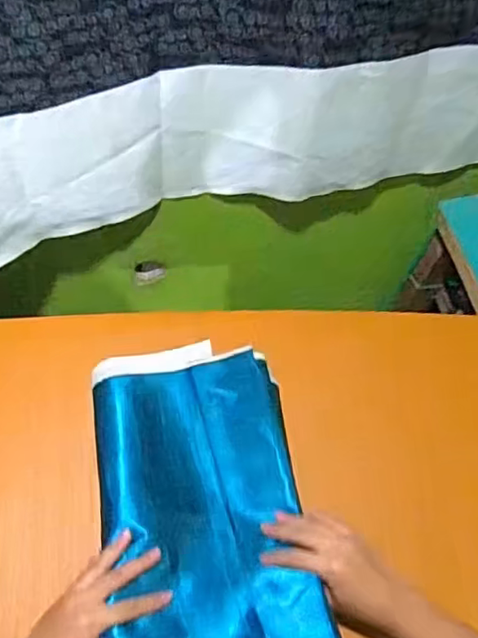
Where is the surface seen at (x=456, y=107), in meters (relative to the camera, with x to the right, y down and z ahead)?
(0.326, -0.315, 0.961)

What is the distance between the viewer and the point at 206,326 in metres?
0.830

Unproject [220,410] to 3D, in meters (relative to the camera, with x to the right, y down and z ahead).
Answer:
(-0.021, 0.105, 0.658)

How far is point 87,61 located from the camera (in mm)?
721

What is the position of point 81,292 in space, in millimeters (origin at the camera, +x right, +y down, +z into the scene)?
(-325, -53, 1200)

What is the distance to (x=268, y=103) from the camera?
2.862 ft

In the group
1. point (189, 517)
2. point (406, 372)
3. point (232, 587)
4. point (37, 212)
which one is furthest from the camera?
point (37, 212)

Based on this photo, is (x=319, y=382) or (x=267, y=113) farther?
(x=267, y=113)

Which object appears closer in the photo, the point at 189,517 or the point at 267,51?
the point at 189,517

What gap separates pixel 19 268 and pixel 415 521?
2.794ft

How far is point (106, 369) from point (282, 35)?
1.525ft

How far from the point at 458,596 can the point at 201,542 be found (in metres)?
0.314

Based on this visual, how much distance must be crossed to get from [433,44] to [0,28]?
0.546 metres

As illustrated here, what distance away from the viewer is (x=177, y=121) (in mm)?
863

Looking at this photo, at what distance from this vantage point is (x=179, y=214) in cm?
117.1

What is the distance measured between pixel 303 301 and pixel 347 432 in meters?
0.569

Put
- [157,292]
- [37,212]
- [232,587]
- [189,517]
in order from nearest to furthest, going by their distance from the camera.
1. [232,587]
2. [189,517]
3. [37,212]
4. [157,292]

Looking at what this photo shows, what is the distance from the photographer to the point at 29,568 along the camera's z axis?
573 mm

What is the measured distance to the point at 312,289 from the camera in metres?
1.287

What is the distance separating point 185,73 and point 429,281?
65.0 cm

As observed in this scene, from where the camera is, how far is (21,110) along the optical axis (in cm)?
72.9

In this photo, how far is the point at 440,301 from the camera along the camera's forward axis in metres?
1.221
